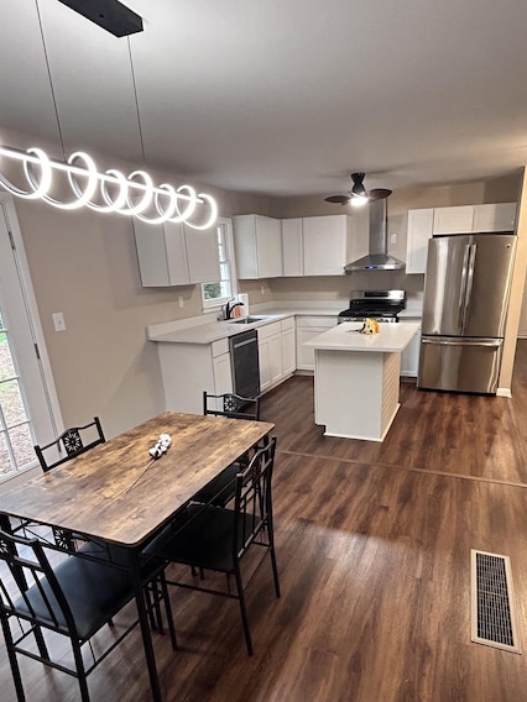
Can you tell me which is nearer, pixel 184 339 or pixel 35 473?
pixel 35 473

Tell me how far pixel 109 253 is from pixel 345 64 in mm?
2460

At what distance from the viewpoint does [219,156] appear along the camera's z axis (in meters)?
3.91

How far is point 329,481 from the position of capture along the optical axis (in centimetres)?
310

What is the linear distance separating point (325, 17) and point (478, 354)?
13.3ft

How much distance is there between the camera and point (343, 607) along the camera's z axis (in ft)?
6.17

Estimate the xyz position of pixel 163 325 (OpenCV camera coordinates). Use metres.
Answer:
(-1.00, -0.21, 4.49)

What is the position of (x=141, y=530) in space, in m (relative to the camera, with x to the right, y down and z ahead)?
(-0.42, 0.63, 1.41)

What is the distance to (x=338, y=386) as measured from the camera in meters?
3.90

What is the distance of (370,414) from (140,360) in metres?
2.28

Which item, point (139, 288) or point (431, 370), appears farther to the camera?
point (431, 370)

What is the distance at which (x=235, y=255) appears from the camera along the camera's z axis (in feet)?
19.3

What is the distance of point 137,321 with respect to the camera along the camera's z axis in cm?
419

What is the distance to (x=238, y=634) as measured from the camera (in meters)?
1.78

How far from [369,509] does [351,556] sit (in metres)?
0.50

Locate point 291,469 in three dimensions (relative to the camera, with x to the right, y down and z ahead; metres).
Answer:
(0.24, 0.99, 3.34)

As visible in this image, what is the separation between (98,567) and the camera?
1677 millimetres

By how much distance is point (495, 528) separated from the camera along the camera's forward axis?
94.0 inches

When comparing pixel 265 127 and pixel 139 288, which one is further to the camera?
pixel 139 288

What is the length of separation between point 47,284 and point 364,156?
2863mm

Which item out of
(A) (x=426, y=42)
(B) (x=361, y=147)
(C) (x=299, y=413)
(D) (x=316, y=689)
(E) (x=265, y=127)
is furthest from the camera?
(C) (x=299, y=413)

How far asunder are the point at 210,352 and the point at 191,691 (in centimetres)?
299

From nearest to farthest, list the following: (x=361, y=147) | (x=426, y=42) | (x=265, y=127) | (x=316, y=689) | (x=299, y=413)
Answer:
(x=316, y=689) → (x=426, y=42) → (x=265, y=127) → (x=361, y=147) → (x=299, y=413)
